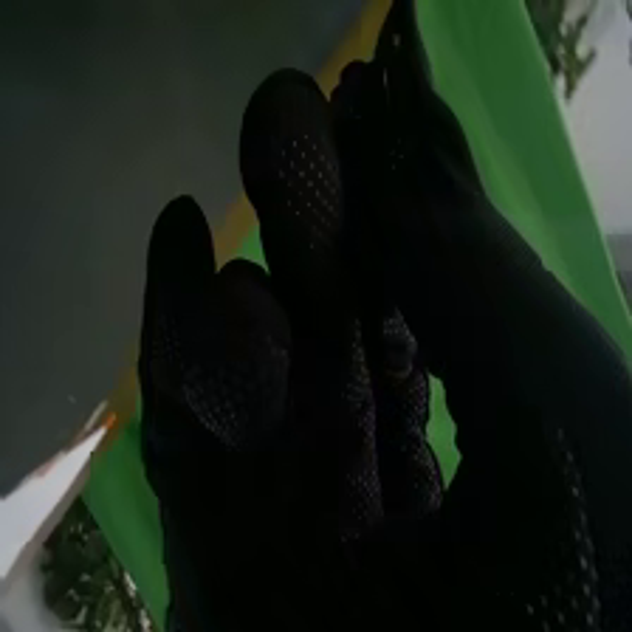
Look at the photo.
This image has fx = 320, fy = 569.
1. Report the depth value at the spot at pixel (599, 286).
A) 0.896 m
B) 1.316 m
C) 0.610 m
B)
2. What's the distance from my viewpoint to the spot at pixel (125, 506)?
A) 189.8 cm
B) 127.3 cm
B)
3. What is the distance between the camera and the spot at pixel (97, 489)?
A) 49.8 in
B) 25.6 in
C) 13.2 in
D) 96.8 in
A)
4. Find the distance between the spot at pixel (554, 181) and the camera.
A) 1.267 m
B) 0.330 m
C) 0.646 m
A)
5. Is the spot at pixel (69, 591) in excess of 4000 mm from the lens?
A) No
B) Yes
A)
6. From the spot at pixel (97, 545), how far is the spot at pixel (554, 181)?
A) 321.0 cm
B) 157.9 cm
A)
